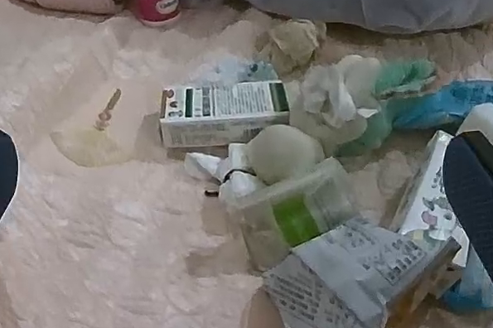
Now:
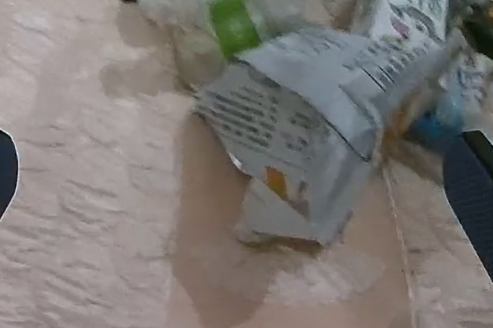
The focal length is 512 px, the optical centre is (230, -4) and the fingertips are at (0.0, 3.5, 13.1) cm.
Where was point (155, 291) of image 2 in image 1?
out of view
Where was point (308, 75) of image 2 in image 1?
[336, 270]
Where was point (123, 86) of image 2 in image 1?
[204, 268]
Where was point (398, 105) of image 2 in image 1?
[400, 296]
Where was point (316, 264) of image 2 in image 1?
out of view
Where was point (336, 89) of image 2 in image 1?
[354, 283]
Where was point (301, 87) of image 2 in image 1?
[330, 280]
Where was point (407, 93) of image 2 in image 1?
[409, 285]
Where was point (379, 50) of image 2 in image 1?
[400, 246]
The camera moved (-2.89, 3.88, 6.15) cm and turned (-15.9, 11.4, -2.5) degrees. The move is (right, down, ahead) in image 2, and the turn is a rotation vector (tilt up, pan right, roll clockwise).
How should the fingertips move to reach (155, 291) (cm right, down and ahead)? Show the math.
Match in image 1: out of view, so can't triangulate
Estimated depth ≈ 17.8 cm
Right of the camera ≈ -3.0 cm
Down from the camera ≈ 11.8 cm
Offset = (right, down, depth) − fingertips = (-3.0, 11.8, 17.8) − (0.0, 3.5, 13.1) = (-3.0, 8.3, 4.7) cm
Between the fingers? no
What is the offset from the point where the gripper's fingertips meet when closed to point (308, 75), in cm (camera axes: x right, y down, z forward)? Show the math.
Match in image 1: (336, 270)
Lens distortion: too large to triangulate
Estimated depth ≈ 19.2 cm
Right of the camera = (x − centre x) × depth ÷ focal length = (308 − 230) × 19.2 ÷ 512 = 2.9 cm
Down from the camera = (y − centre y) × depth ÷ focal length = (75 − (-4)) × 19.2 ÷ 512 = 3.0 cm
Offset = (right, down, depth) − fingertips = (2.9, 3.0, 19.2) − (0.0, 3.5, 13.1) = (2.9, -0.5, 6.1) cm
Between the fingers? no
